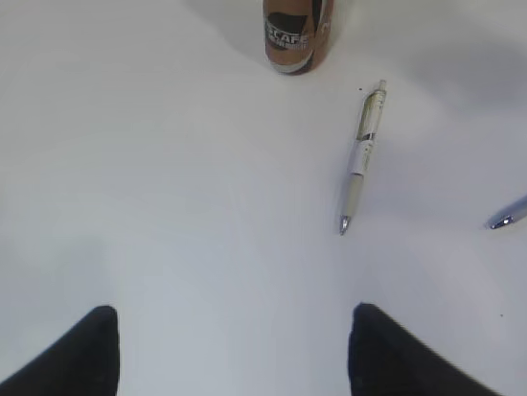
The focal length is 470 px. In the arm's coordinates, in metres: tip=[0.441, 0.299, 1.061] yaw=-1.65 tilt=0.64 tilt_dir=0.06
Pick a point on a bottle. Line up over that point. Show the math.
Bottle: pixel (297, 24)
Going straight down, the gripper lands at: (263, 341)
Offset right in the image: about 0.032 m
Offset up in the image: about 0.241 m
Image right, in the arm's axes = (cos(yaw), sin(yaw)) = (cos(-1.65), sin(-1.65)) = (-0.079, -0.997)
Image up, in the arm's axes = (-sin(yaw), cos(yaw)) = (0.997, -0.079)
Move = offset right * image right + offset up * image up = 0.032 * (-0.079, -0.997) + 0.241 * (0.997, -0.079) = (0.238, -0.051) m
New position = tip + move = (0.441, 0.299) + (0.238, -0.051) = (0.679, 0.248) m
Distance to move = sqrt(0.238^2 + (-0.051)^2) = 0.243 m
Lined up before moving (within 0.02 m)? 0.243 >= 0.02, so no
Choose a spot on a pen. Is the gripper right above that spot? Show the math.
Pen: pixel (374, 103)
Going straight down, the gripper lands at: (263, 341)
Offset right in the image: about 0.101 m
Offset up in the image: about 0.206 m
Image right, in the arm's axes = (cos(yaw), sin(yaw)) = (cos(-1.65), sin(-1.65)) = (-0.079, -0.997)
Image up, in the arm's axes = (-sin(yaw), cos(yaw)) = (0.997, -0.079)
Move = offset right * image right + offset up * image up = 0.101 * (-0.079, -0.997) + 0.206 * (0.997, -0.079) = (0.197, -0.117) m
New position = tip + move = (0.441, 0.299) + (0.197, -0.117) = (0.638, 0.182) m
Distance to move = sqrt(0.197^2 + (-0.117)^2) = 0.229 m
Lined up (within 0.02 m)? 0.229 >= 0.02, so no
